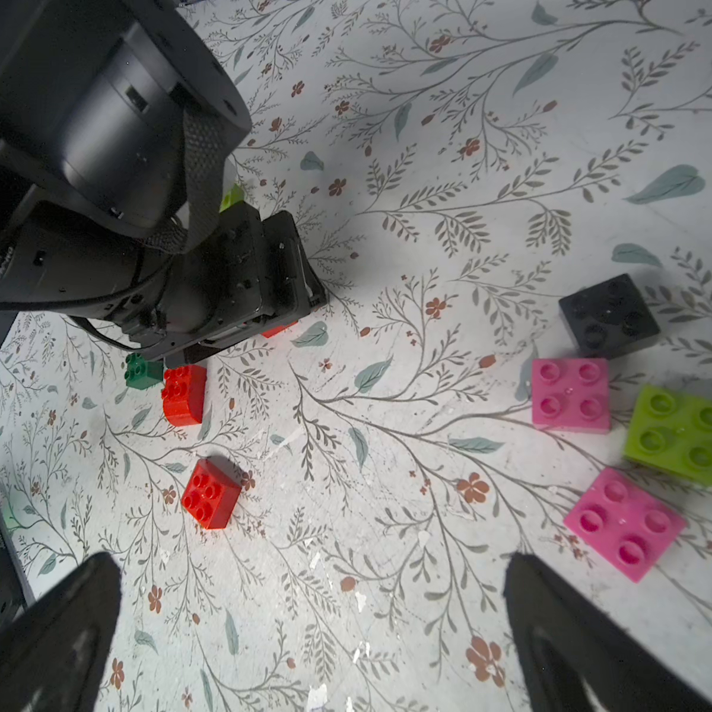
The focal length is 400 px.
Which half of the photo should I crop off to remove the pink brick seen at (620, 520), right or left?
[a] right
[b] left
[a] right
If I draw an arrow from the gripper to the pink brick seen at (620, 520), does it point right or left?
[a] right
[b] left
[a] right
If I push the lime green brick seen at (680, 436) from its left side, will it move toward the centre or away from the centre of the photo?
[a] toward the centre
[b] away from the centre
[b] away from the centre
Does moving the lime green brick seen at (680, 436) to the image centre require decreasing its x-coordinate?
[a] no
[b] yes
[b] yes
